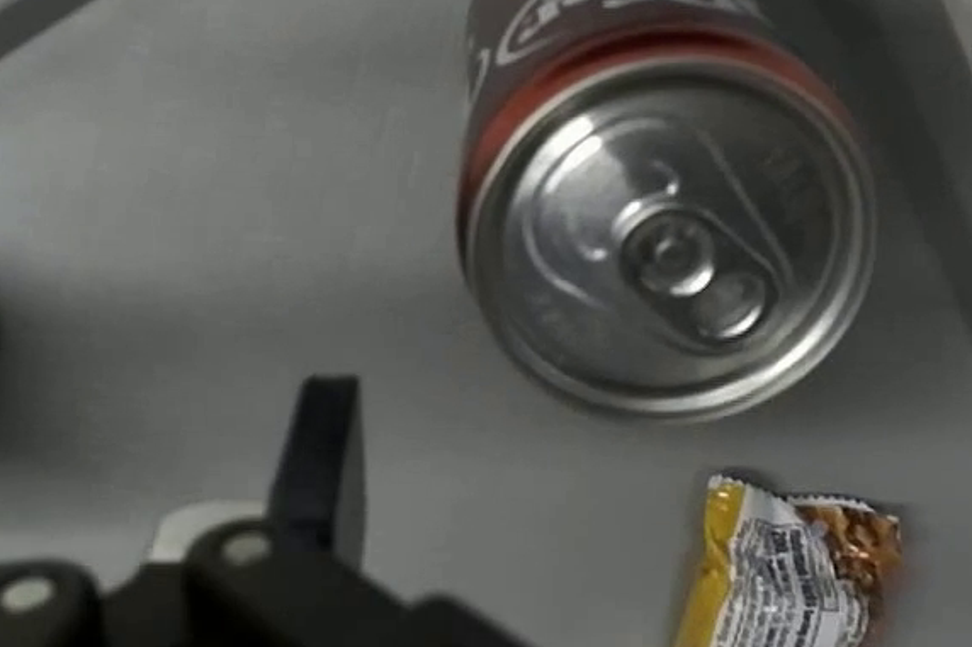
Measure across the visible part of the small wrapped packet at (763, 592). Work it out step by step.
Actual size ≈ 4.3 cm
Edge pixels: (693, 577), (874, 618)
Size in pixels = √((874 - 693)² + (618 - 577)²) = 186 px
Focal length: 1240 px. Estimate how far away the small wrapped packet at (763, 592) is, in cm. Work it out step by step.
Depth = focal length × actual size / size in pixels = 1240 × 4.3 / 186 = 28.7 cm
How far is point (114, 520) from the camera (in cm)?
31.7
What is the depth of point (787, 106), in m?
0.155
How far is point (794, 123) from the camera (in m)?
0.156
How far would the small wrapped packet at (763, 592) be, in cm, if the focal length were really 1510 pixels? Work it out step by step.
Depth = focal length × actual size / size in pixels = 1510 × 4.3 / 186 = 34.9 cm
